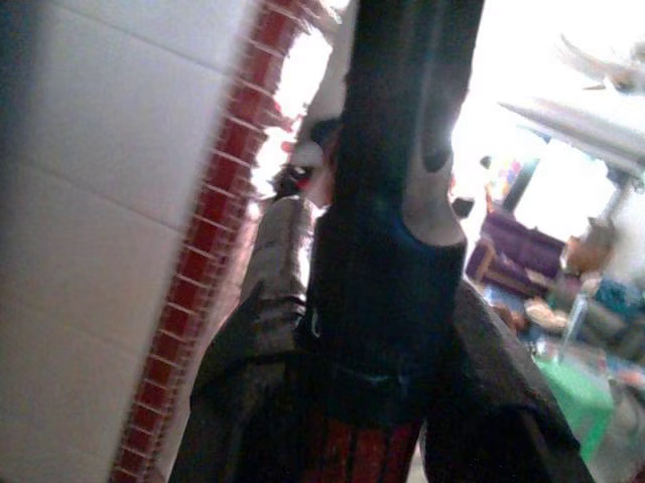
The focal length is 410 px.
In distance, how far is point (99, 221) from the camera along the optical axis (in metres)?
0.537

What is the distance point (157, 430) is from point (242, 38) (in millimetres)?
564

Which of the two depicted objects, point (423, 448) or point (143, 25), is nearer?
point (423, 448)

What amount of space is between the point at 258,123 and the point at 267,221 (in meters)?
0.378

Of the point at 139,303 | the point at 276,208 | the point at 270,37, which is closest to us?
the point at 276,208

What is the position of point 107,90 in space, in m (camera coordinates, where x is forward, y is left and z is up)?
(0.477, 0.258, 0.179)

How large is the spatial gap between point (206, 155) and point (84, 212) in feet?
0.664

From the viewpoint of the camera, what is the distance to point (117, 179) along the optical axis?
0.511 metres

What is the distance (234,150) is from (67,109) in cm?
22.4

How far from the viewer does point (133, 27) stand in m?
0.447

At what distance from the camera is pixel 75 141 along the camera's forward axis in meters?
0.508

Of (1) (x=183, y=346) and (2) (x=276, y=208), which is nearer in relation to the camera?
(2) (x=276, y=208)

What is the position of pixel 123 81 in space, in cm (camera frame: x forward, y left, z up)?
(46.9, 23.5, 18.7)

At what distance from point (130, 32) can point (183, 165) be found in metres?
0.154

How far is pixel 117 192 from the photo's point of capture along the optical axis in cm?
51.7

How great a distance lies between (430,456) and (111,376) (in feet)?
2.208

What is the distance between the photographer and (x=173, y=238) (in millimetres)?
517

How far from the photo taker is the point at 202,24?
1.408 feet

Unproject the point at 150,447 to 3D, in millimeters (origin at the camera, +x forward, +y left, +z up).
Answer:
(638, 277, -322)

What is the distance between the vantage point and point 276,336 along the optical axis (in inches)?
2.41

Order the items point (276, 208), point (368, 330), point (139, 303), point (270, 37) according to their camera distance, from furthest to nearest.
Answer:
1. point (139, 303)
2. point (270, 37)
3. point (276, 208)
4. point (368, 330)

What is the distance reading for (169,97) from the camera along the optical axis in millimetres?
462

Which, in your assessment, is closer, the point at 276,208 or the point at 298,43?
the point at 276,208
